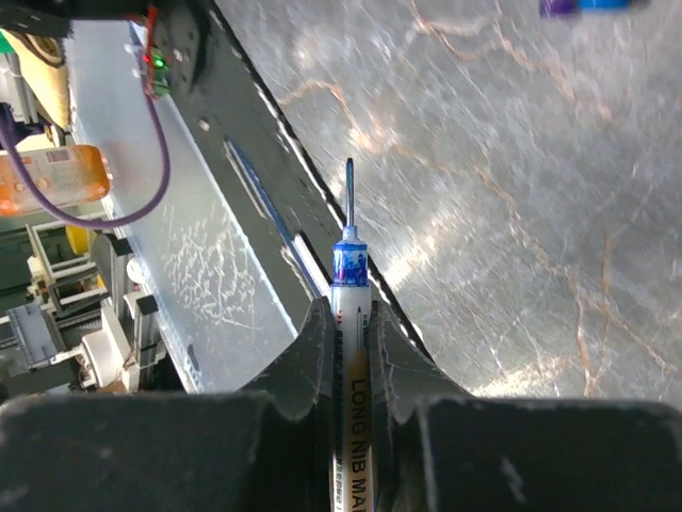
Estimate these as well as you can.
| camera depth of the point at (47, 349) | 301.8 centimetres. |
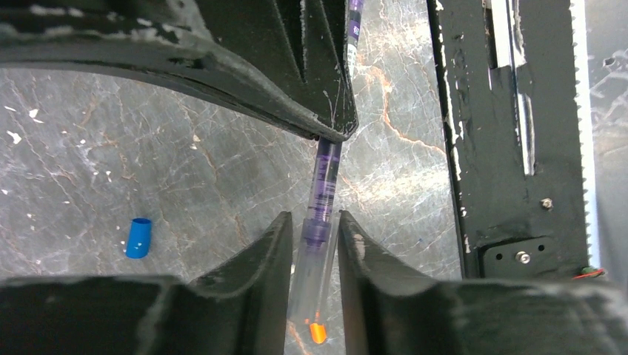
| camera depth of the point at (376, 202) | 28.2 centimetres. |
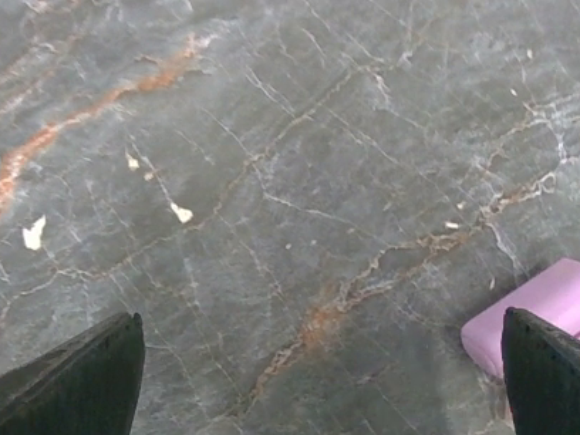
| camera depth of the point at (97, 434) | 12.0 centimetres. |
